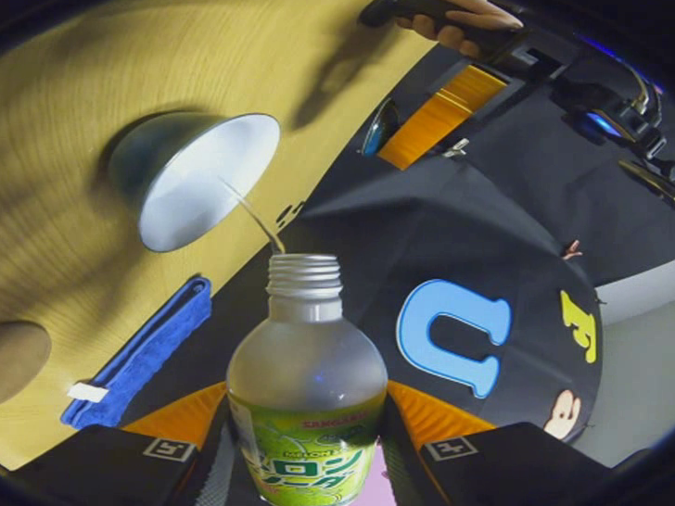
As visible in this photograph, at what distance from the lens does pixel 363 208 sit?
0.646 metres

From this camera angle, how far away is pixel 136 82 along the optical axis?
0.338 feet

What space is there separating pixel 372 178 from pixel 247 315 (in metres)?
0.437

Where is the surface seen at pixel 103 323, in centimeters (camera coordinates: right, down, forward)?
(-22.0, 7.3, 20.5)

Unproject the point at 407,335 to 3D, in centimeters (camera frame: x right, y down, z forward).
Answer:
(14.7, 19.1, 57.3)

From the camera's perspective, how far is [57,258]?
0.390 ft

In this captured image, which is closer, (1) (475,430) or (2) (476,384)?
(1) (475,430)

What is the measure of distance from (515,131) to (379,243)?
52.7 cm

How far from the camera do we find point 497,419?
50.0 centimetres

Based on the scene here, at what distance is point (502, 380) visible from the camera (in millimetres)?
534

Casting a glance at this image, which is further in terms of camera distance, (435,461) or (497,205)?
(497,205)

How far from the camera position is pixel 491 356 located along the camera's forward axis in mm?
564

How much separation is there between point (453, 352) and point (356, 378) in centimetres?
56.6

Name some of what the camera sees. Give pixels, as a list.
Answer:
- cup (195, 181)
- water bottle (306, 385)

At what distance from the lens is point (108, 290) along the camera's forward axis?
19.2 cm

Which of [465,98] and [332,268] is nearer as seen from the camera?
[332,268]

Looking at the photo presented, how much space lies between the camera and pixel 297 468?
0.081 metres

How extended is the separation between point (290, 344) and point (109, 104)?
0.158m
